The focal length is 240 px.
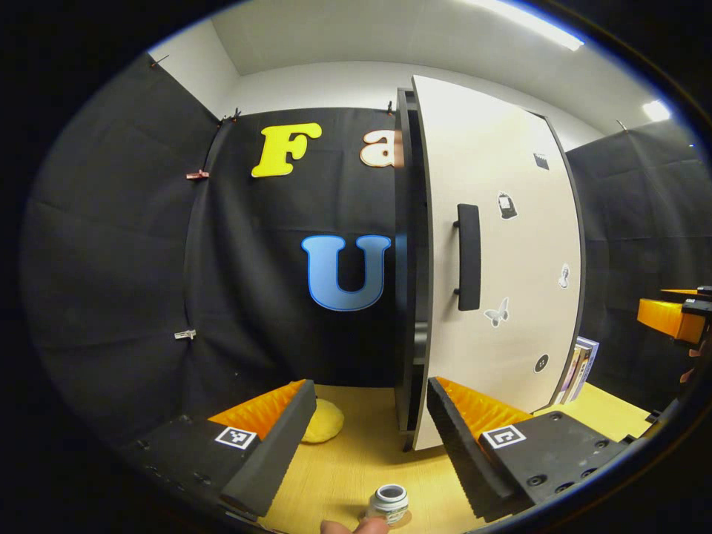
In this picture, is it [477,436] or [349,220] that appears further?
[349,220]

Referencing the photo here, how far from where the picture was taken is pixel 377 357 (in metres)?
0.827

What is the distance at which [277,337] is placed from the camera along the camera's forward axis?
829mm

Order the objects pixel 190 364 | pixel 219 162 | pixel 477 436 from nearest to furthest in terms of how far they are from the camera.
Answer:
pixel 477 436 → pixel 190 364 → pixel 219 162

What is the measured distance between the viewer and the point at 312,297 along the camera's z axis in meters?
0.835

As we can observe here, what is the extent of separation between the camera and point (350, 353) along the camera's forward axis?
0.829m

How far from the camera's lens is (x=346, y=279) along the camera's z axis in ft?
2.742

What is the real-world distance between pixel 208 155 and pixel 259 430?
1.217 meters

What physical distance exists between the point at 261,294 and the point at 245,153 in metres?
0.696

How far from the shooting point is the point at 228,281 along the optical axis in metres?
0.833

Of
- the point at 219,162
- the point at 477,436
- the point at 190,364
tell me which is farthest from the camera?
the point at 219,162

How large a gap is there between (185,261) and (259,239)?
34.6 cm

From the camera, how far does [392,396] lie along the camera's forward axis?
0.722 metres

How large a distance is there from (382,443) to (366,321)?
0.485 meters

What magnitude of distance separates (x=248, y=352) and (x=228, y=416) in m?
0.880

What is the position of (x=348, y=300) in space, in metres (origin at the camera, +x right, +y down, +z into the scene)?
(-0.028, 0.136, 0.834)

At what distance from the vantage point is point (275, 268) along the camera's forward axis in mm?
837

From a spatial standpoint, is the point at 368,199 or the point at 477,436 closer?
the point at 477,436

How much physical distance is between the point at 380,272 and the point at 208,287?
26.89 inches

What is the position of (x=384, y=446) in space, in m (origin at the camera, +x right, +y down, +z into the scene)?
(0.064, 0.530, 0.442)

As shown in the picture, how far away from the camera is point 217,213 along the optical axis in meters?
0.839

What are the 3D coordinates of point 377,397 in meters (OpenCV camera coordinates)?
(0.068, 0.524, 0.716)
